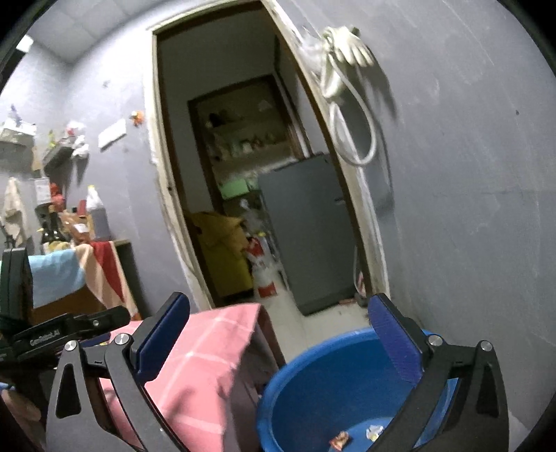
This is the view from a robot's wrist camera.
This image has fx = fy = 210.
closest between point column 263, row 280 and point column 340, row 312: point column 340, row 312
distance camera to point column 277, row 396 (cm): 24.2
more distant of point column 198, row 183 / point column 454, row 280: point column 198, row 183
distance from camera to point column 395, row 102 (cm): 48.3
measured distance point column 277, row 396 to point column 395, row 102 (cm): 76.3
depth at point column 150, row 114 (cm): 69.9
